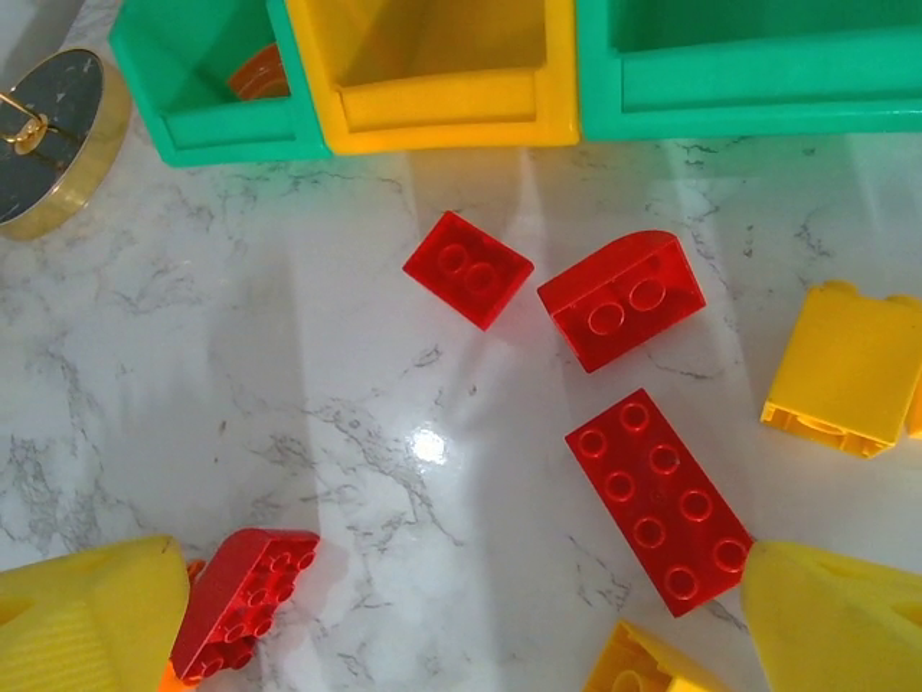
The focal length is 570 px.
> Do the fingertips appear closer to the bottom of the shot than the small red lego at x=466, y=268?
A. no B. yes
B
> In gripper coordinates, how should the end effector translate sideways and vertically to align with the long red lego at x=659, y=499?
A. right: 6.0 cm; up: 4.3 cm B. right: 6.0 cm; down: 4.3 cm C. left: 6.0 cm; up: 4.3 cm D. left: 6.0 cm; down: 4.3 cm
B
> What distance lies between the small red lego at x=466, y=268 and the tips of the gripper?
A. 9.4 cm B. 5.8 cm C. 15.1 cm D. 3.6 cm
C
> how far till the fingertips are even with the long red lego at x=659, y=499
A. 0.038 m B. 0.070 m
B
